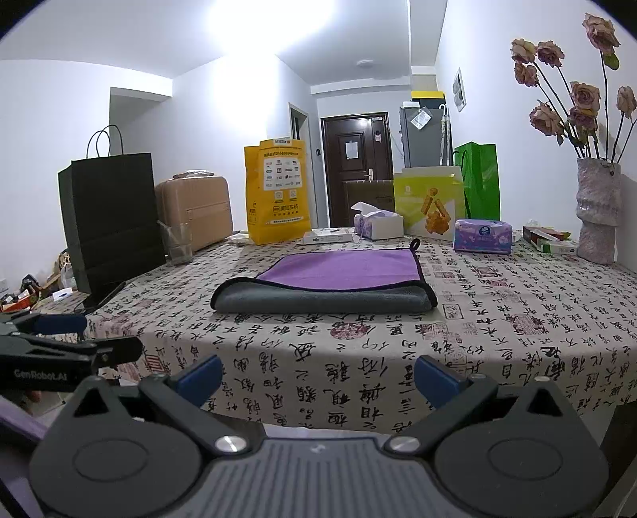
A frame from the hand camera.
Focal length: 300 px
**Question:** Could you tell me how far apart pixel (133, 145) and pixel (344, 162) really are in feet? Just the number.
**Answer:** 11.5

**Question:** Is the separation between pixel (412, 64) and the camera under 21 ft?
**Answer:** yep

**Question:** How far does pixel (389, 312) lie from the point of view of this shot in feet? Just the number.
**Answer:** 1.2

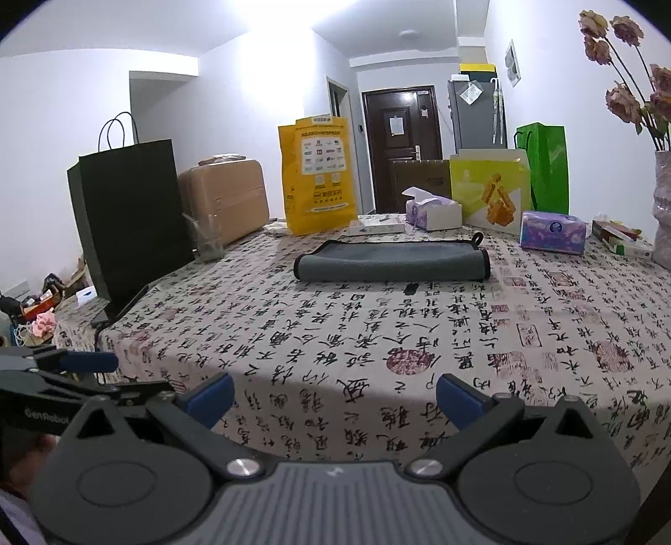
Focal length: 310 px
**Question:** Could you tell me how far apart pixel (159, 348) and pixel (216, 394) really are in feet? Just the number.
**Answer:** 1.0

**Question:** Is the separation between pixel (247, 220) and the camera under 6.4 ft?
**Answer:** yep

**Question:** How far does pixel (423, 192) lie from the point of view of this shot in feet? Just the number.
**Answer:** 2.4

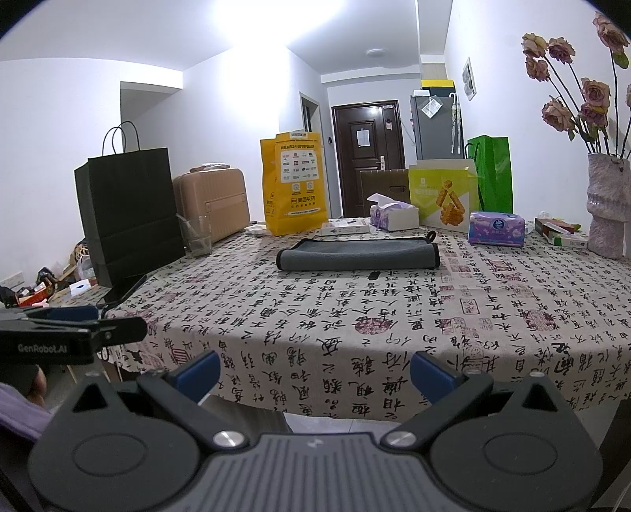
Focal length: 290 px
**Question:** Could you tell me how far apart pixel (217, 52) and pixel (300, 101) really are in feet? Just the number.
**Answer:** 4.5

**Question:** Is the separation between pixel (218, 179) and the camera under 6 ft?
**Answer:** yep

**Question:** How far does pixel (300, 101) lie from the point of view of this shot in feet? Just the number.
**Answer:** 11.4

